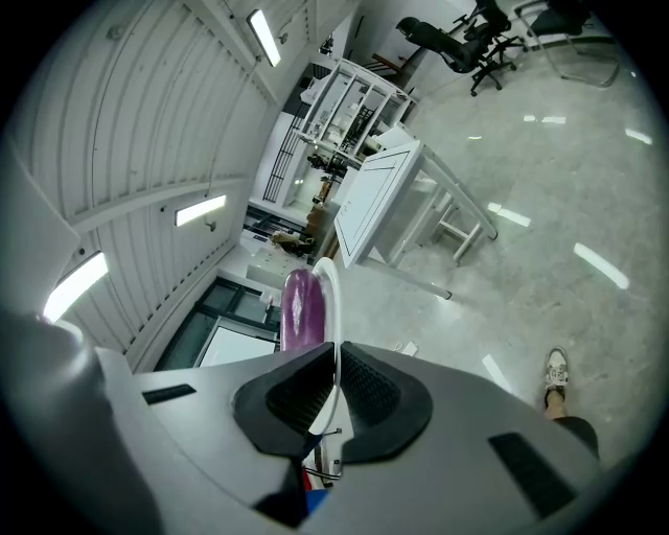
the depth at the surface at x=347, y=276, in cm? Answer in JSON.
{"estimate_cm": 53.4}
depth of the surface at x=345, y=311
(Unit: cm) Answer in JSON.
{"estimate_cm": 43.7}
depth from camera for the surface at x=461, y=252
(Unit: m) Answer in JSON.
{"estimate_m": 0.191}
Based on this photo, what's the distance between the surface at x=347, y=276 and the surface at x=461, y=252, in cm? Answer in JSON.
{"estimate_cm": 37.6}
